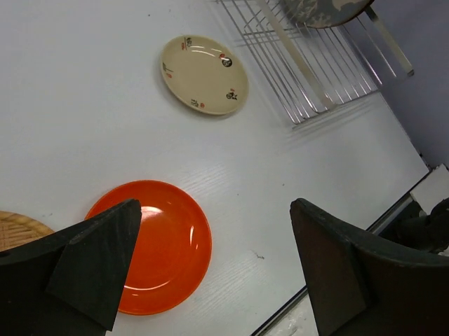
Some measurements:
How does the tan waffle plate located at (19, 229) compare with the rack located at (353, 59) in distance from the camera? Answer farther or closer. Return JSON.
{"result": "closer"}
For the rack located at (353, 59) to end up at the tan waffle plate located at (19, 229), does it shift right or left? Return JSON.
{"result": "left"}
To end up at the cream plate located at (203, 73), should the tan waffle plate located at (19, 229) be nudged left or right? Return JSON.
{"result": "right"}
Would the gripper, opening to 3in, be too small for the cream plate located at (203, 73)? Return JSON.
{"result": true}
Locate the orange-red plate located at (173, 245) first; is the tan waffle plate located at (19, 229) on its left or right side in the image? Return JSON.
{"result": "left"}
